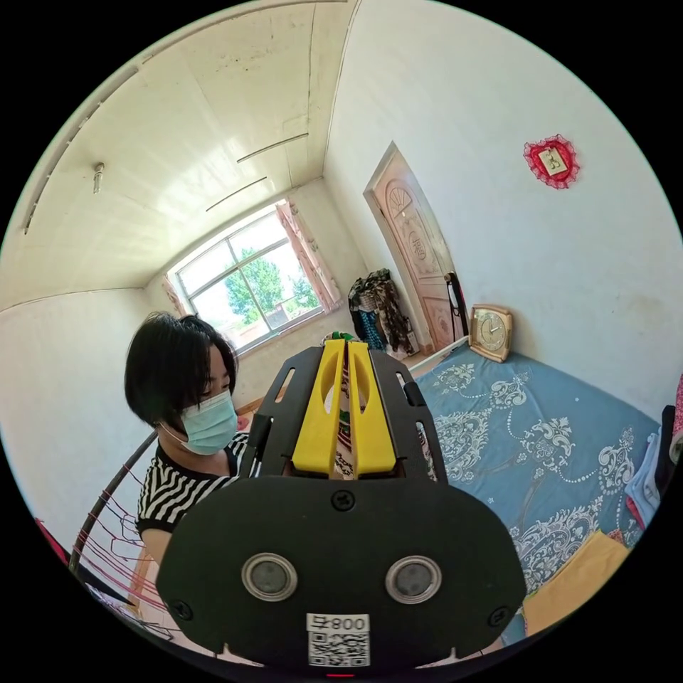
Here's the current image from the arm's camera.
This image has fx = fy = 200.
Give the depth of pixel (281, 237) relative to the camera. I need it in meters.
Answer: approx. 3.49 m
Quick one: depth of pixel (350, 215)? I need it in meters.
Answer: approx. 2.99 m
Does the gap between the lens and pixel (277, 240) exceed 5 m? (Y/N)
Answer: N
For this image, determine the depth of pixel (342, 299). I need it in meters.
Answer: approx. 3.64 m
